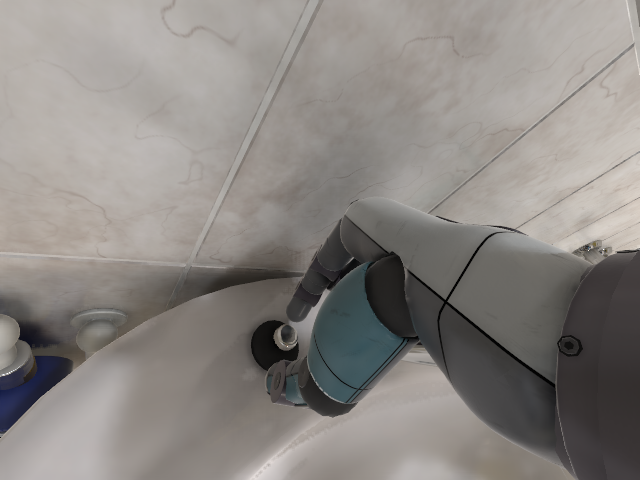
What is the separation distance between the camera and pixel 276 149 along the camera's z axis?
0.547 feet

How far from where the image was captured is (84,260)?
0.649 ft

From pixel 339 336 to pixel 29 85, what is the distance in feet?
0.52

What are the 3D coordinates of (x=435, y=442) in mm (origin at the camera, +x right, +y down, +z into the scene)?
(162, 284, 382)

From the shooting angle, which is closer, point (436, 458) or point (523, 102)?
point (523, 102)

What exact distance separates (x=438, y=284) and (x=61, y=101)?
166mm

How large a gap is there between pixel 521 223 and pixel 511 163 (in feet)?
0.57

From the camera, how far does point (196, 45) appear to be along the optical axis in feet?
0.37

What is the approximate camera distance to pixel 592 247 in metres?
0.58

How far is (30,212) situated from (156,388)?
127mm

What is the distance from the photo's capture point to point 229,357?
21.2 cm

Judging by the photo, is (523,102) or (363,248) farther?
(523,102)

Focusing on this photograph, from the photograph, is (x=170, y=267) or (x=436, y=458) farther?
(x=436, y=458)

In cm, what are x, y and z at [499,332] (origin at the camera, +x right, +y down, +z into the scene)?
(4.1, 2.1, 6.2)

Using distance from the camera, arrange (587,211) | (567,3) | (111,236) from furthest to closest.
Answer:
(587,211) > (111,236) > (567,3)

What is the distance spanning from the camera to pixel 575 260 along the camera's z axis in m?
0.07

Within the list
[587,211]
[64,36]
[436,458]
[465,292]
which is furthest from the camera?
[587,211]

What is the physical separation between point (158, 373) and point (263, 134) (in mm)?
169

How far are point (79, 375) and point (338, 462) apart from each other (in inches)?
10.68

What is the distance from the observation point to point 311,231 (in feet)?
0.82

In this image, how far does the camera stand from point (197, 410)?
18.1 centimetres

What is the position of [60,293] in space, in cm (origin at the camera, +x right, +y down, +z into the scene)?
(-20.9, 4.3, 22.0)

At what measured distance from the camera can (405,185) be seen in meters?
0.23
